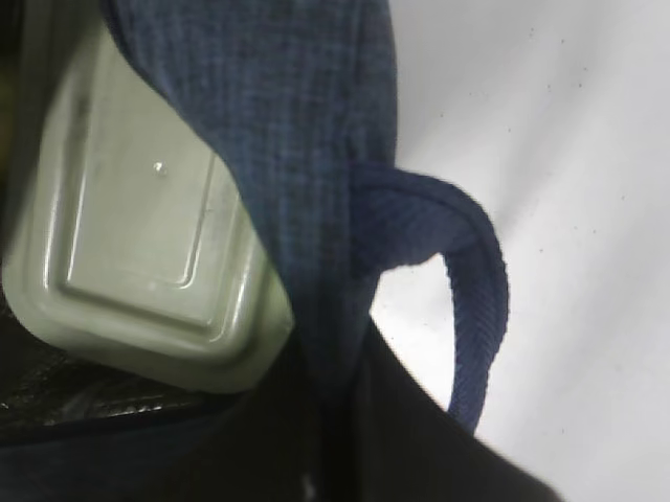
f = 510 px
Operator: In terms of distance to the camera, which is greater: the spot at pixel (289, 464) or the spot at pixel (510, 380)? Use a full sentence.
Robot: Ranking the spot at pixel (289, 464) and the spot at pixel (510, 380) by depth, the farther comes out as the spot at pixel (510, 380).
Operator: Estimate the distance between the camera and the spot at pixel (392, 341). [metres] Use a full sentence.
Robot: The spot at pixel (392, 341) has a depth from the camera of 0.272 m.
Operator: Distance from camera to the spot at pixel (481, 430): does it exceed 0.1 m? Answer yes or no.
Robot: Yes
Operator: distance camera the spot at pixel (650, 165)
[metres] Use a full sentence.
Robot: The camera depth at the spot at pixel (650, 165) is 0.237 m.
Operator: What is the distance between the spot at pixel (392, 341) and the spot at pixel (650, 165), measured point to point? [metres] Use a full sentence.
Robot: The estimated distance from the spot at pixel (650, 165) to the spot at pixel (392, 341) is 0.149 m.
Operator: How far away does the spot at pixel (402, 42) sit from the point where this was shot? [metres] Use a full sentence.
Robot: Looking through the camera, the spot at pixel (402, 42) is about 0.240 m away.
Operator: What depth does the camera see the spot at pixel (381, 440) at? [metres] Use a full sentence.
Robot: From the lens, the spot at pixel (381, 440) is about 0.068 m away.
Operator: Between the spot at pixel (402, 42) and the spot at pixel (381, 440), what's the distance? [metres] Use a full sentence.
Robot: A straight line from the spot at pixel (402, 42) to the spot at pixel (381, 440) would be 0.208 m long.
